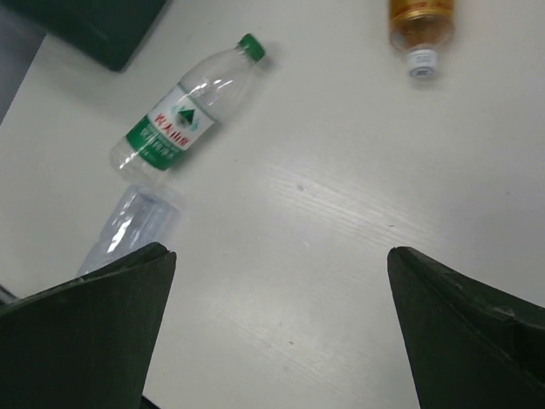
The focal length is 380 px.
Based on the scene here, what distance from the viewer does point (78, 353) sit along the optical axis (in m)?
0.083

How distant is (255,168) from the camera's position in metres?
0.454

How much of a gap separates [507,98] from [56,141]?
23.48 inches

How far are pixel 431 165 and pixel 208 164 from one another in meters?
0.262

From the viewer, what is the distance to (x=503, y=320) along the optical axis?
0.071 meters

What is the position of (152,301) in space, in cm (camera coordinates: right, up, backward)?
(-4.0, -3.2, -12.8)

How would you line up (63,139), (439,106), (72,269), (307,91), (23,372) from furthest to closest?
(63,139) > (72,269) > (307,91) > (439,106) > (23,372)

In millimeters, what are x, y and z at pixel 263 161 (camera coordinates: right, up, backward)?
(-10, 51, -451)

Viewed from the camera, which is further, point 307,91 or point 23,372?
point 307,91

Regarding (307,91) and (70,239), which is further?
(70,239)

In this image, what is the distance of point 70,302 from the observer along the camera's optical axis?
85mm

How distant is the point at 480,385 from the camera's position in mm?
78

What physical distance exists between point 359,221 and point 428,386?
30.2 centimetres

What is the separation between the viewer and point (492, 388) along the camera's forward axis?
0.242 feet

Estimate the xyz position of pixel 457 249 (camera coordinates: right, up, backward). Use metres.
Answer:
(0.184, -0.045, -0.366)

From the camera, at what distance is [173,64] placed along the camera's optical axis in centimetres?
51.9

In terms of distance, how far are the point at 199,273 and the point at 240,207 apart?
0.308 ft

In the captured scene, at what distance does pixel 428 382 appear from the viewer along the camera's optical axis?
107 millimetres

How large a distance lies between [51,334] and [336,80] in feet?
1.374

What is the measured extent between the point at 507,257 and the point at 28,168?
646mm

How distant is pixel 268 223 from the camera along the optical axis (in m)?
0.437

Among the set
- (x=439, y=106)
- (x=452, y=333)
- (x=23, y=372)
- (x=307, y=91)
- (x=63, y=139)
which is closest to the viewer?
(x=23, y=372)
